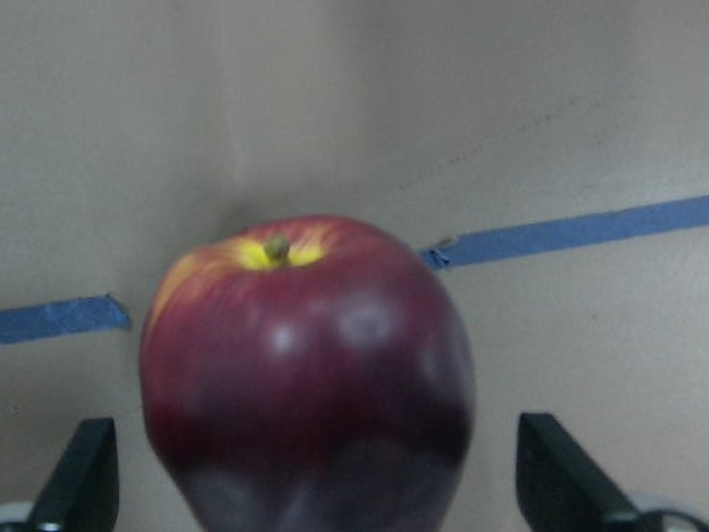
<question>What's the distance to the red apple seen at x=306, y=361 from the camera position? Roughly is fine.</question>
<answer>15 cm.</answer>
<question>Which way and how far, horizontally and vertically, to line the fingers up with the red apple seen at x=306, y=361? Roughly is fine.</question>
<answer>0 cm left and 2 cm up.</answer>
